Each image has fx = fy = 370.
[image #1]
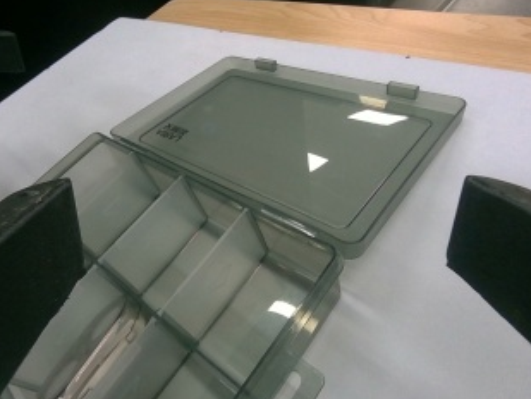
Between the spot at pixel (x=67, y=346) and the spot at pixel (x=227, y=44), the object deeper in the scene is the spot at pixel (x=227, y=44).
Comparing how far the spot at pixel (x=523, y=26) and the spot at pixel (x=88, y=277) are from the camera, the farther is the spot at pixel (x=523, y=26).
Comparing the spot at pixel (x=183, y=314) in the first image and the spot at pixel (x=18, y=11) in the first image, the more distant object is the spot at pixel (x=18, y=11) in the first image.
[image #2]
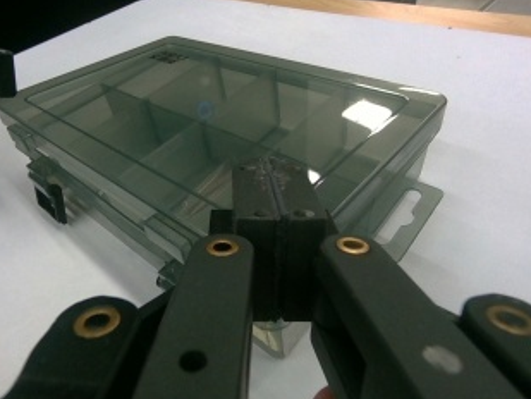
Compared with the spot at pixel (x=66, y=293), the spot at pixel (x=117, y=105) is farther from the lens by 6.7 centimeters.
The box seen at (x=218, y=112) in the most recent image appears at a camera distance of 20.2 centimeters.
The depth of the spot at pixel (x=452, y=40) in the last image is 31.4 centimeters.
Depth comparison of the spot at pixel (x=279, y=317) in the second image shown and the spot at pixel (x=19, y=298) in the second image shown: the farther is the spot at pixel (x=19, y=298) in the second image shown.
